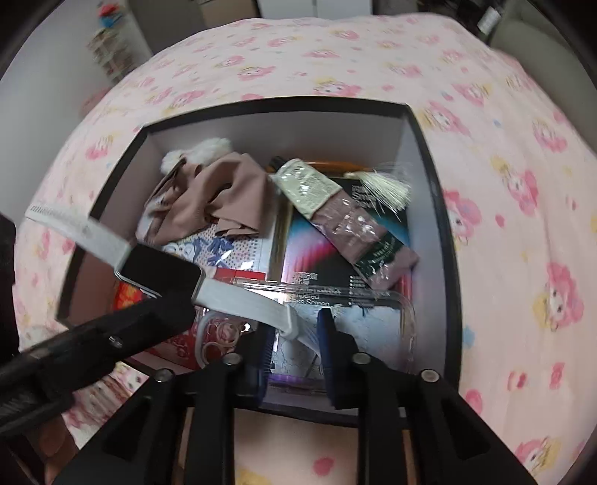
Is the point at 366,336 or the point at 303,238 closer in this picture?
the point at 366,336

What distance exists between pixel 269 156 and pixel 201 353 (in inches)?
7.86

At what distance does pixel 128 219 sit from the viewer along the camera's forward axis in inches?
8.00

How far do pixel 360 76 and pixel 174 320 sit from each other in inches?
18.20

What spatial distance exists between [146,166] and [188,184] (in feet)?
0.263

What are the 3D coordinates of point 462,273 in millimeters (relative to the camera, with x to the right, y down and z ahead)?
(156, 17, 174)

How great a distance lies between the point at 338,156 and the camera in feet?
0.719

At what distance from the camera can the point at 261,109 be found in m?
0.183

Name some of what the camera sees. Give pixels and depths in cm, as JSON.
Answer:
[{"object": "box", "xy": [428, 178], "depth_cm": 13.0}]

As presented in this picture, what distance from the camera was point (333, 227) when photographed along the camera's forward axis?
0.162m

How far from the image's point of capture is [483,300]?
0.159 meters

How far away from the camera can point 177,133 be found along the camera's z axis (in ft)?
0.673

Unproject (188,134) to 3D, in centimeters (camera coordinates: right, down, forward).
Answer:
(-11.7, -13.3, 20.6)

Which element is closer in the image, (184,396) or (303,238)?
(184,396)

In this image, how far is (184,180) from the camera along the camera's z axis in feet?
0.659

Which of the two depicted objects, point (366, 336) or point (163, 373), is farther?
point (366, 336)

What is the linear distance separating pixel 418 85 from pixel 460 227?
309mm

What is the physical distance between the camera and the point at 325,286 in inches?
6.51
